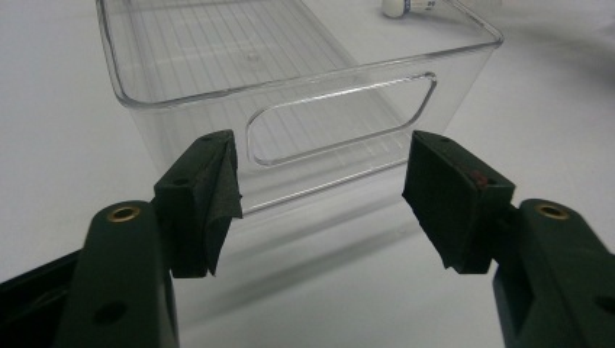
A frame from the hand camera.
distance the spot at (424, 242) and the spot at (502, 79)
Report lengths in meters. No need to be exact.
0.19 m
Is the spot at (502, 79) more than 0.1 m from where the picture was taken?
Yes
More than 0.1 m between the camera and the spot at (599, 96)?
Yes
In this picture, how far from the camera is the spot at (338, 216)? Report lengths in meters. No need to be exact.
0.16 m
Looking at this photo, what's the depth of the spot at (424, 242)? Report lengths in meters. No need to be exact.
0.16 m
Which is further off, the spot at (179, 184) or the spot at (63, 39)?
The spot at (63, 39)
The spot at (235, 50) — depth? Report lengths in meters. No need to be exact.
0.24 m
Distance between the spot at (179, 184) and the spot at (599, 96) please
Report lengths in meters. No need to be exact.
0.34 m
